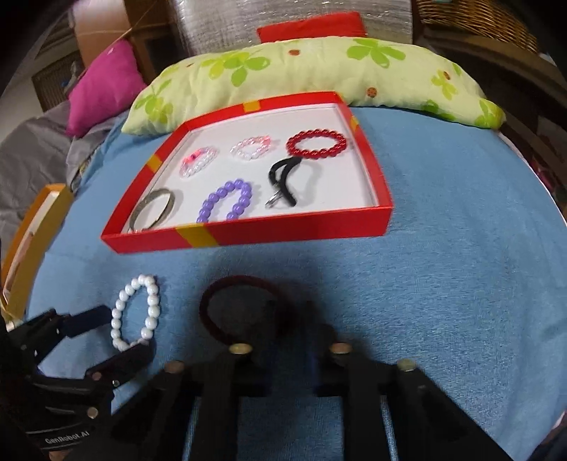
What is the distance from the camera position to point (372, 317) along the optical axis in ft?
0.385

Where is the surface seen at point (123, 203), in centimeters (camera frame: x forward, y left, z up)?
(19.6, 18.9, 5.4)

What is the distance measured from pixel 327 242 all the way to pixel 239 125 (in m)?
0.254

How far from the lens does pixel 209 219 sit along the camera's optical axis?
0.591 ft

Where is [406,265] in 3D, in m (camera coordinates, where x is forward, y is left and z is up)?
(0.132, -0.081, -0.010)

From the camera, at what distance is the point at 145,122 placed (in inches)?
12.74

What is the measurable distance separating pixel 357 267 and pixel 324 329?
0.056 meters

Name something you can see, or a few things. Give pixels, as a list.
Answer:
- dark red hair tie (245, 306)

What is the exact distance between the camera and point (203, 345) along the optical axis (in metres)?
0.123

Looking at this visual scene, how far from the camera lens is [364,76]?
0.787ft

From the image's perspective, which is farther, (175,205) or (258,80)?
(258,80)

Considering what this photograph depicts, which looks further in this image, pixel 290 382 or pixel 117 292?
pixel 117 292

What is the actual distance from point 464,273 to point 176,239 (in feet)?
0.725

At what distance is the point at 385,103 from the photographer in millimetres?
268

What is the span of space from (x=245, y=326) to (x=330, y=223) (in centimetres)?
8.4

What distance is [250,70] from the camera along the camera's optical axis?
0.883 ft

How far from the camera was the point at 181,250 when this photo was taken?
16.9cm

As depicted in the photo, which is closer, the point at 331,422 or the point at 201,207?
the point at 331,422
